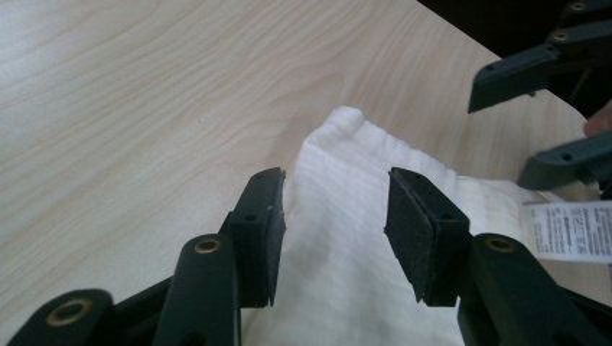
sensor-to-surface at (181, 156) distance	0.158 m
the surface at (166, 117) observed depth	0.167 m
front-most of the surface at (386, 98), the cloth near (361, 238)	the cloth near (361, 238)
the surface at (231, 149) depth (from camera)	0.171 m
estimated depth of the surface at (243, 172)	0.166 m
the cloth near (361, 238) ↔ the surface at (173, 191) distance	0.091 m
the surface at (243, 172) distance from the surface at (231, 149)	0.015 m
